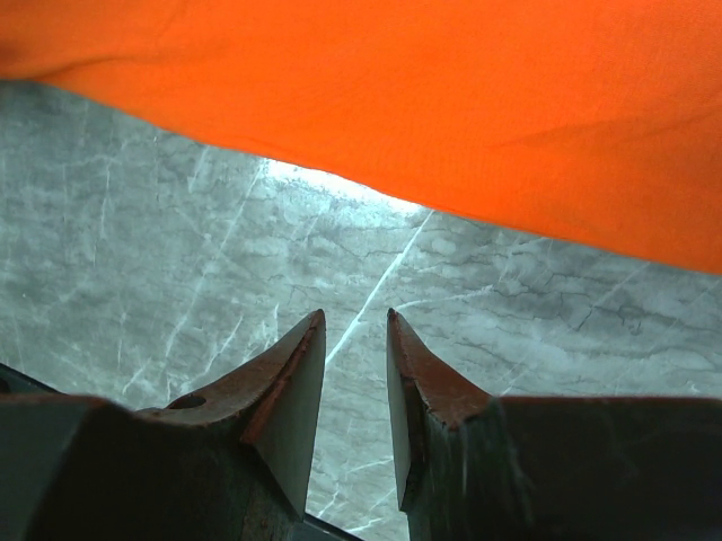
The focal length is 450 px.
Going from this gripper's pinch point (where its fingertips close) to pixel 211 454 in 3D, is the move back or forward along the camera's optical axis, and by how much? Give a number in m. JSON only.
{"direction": "back", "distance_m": 0.101}

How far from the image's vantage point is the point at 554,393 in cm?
19.4

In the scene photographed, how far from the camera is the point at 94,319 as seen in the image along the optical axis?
11.44 inches

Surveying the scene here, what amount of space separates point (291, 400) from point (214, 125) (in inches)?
5.97

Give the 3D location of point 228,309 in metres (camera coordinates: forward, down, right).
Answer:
(0.244, 0.023, -0.078)

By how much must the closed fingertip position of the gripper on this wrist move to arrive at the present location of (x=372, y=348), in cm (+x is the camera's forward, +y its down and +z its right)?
(7.0, 2.1, 0.7)

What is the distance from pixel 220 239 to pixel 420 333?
4.41 inches

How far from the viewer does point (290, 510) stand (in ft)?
0.30

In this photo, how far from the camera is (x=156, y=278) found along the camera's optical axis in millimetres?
256

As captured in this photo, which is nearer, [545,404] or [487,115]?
[545,404]

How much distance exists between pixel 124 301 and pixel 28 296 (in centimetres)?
9.4

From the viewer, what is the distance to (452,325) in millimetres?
199

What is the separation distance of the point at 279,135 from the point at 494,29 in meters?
0.09

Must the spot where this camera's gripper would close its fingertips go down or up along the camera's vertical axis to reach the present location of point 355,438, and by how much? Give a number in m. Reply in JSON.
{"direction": "down", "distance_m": 0.077}

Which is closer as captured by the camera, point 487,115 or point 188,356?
point 487,115

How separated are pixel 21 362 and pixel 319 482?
260mm

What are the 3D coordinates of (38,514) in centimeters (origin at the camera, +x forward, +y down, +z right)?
(2.9, 1.6, -2.2)

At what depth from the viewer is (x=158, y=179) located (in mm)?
228

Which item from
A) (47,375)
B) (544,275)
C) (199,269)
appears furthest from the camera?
(47,375)

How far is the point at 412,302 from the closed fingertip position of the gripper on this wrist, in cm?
5.8

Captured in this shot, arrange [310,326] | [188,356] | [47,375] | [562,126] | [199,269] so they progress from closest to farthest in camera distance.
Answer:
[310,326] < [562,126] < [199,269] < [188,356] < [47,375]

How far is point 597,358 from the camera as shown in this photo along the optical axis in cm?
18.1

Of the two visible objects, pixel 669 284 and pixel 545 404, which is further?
pixel 669 284

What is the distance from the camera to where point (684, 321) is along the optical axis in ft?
0.54

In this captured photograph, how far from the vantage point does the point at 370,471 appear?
25.2cm

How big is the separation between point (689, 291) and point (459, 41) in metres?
0.12

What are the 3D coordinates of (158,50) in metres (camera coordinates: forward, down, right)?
(0.195, -0.097, -0.094)
